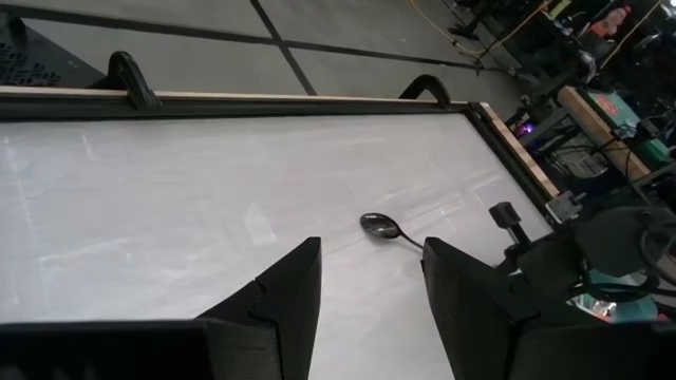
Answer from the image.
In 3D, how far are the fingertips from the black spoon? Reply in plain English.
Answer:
roughly 34.6 cm
